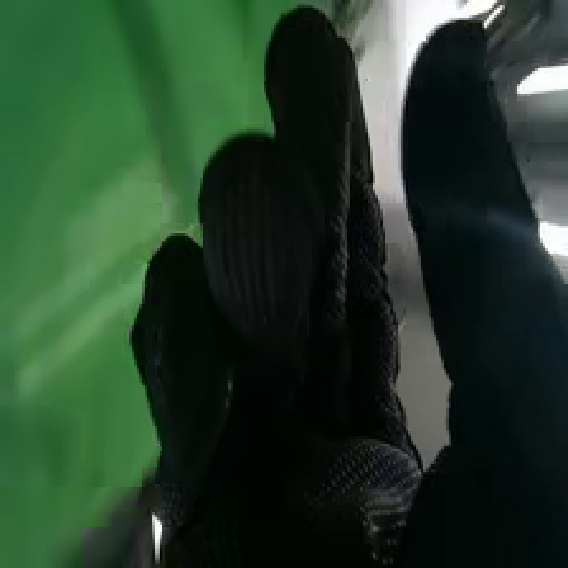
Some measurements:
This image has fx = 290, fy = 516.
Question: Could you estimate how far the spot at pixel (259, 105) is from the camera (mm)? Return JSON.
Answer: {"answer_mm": 1303}

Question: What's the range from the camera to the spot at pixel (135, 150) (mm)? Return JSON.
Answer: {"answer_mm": 1075}

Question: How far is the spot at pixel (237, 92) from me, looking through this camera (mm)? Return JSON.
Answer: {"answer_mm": 1240}

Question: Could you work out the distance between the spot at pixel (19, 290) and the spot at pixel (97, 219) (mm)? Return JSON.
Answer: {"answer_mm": 280}

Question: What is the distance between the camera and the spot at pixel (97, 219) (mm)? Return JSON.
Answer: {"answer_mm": 1059}

